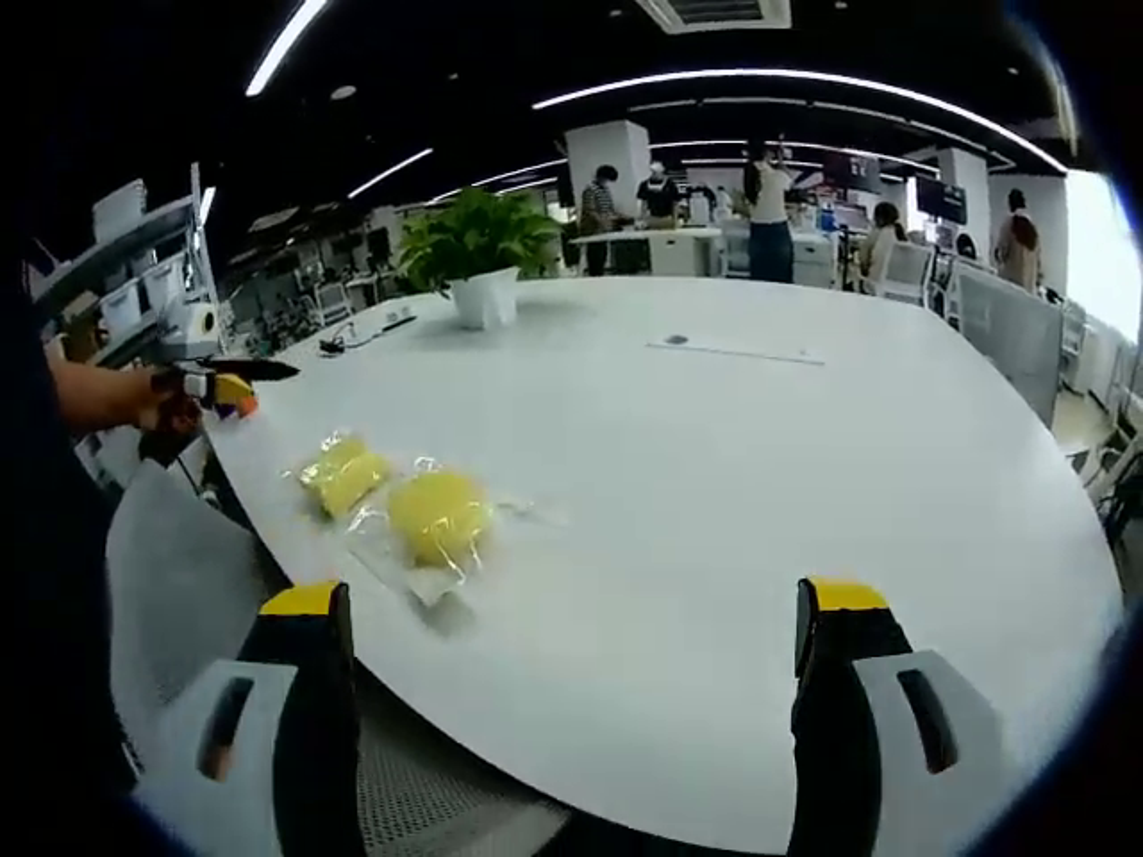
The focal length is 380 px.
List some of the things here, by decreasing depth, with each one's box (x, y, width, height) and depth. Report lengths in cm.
- computer monitor: [557, 166, 20, 43], 523.7 cm
- computer monitor: [366, 227, 25, 37], 470.5 cm
- gray mesh chair: [316, 282, 38, 45], 447.0 cm
- white cabinet: [648, 232, 63, 45], 285.1 cm
- white cabinet: [793, 232, 43, 57], 229.5 cm
- computer monitor: [832, 204, 38, 28], 213.3 cm
- green potted plant: [402, 187, 157, 142], 70.4 cm
- yellow plastic-wrapped item: [298, 436, 93, 82], 33.0 cm
- yellow plastic-wrapped item: [388, 470, 103, 98], 26.6 cm

